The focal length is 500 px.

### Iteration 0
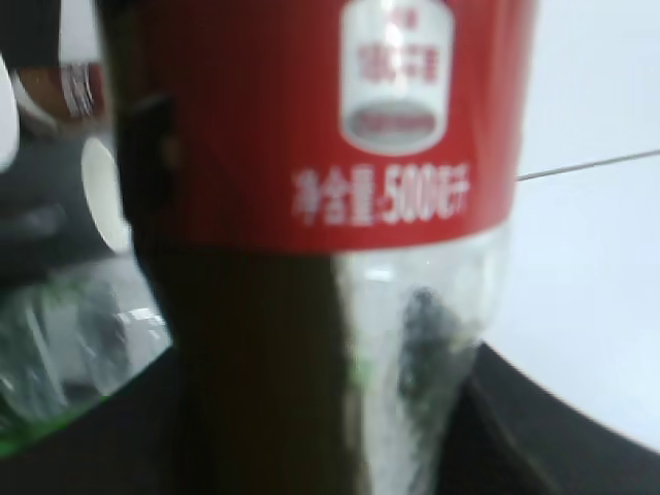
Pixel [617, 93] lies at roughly 64.4 centimeters from the camera.
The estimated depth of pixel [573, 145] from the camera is 63.7 centimeters.

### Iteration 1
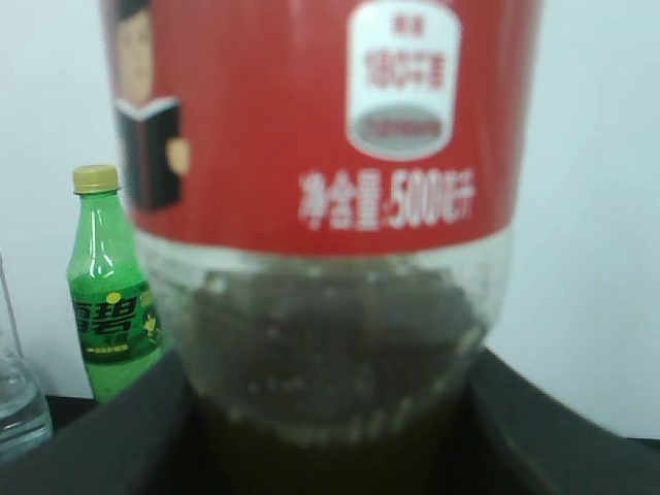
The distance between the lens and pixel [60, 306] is 53.2 centimeters.
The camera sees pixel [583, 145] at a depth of 41.7 centimeters.
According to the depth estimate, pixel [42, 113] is 46.9 centimeters from the camera.
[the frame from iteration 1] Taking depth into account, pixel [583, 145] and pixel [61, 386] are 57.6 centimeters apart.

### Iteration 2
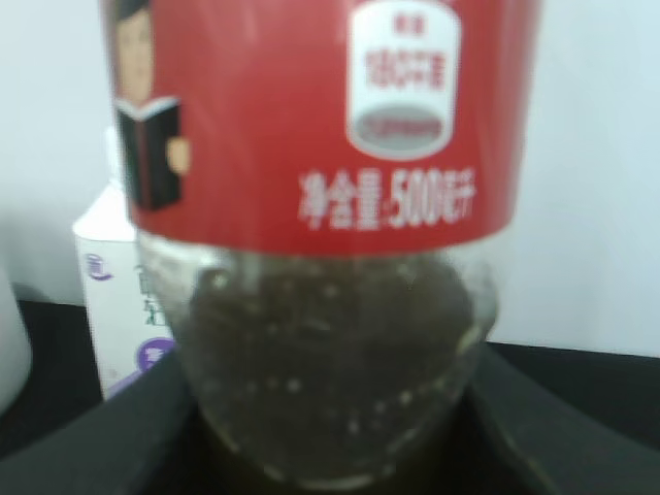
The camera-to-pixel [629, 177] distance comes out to 28.8 centimeters.
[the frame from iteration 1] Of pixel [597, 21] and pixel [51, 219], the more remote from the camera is pixel [51, 219].
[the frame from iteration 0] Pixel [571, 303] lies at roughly 64.3 centimeters from the camera.
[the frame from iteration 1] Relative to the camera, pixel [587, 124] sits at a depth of 41.1 centimeters.
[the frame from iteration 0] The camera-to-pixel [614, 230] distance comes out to 64.8 centimeters.
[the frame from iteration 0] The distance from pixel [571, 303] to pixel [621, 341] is 8.5 centimeters.
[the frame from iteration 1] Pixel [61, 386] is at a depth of 56.2 centimeters.
